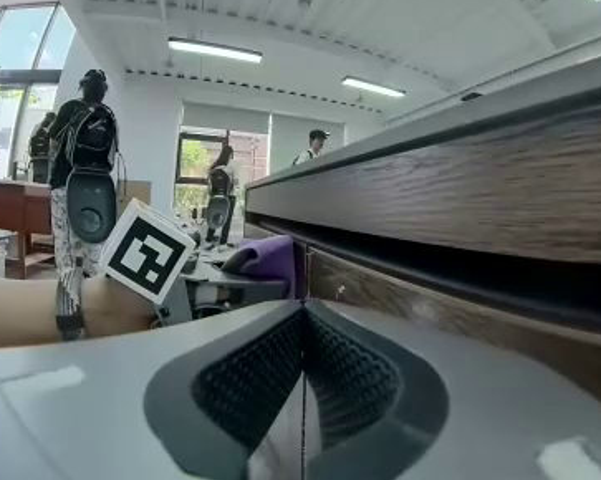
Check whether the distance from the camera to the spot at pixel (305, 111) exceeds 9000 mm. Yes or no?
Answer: No.
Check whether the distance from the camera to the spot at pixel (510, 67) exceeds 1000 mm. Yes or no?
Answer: Yes.
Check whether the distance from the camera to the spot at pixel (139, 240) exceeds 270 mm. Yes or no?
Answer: No.
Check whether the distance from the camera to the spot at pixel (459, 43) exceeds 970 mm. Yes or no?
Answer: Yes.
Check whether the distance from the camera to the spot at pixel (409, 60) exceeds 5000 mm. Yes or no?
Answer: No.
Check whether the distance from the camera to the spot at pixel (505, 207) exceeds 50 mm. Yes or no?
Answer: Yes.
